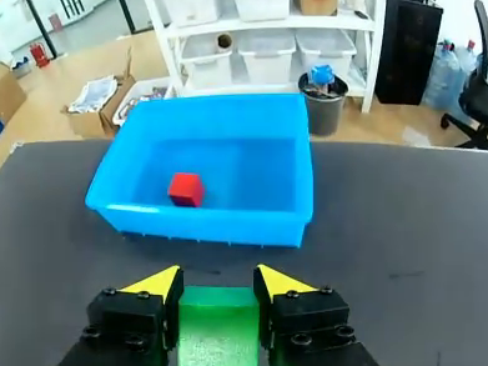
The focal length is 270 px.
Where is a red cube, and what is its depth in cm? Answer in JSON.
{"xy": [185, 187], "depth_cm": 28.5}
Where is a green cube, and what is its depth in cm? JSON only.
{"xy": [217, 316], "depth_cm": 8.9}
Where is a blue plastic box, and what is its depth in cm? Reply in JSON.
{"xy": [246, 145], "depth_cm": 35.0}
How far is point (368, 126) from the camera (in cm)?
130.4
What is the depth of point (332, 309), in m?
0.071
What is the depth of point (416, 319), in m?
0.179
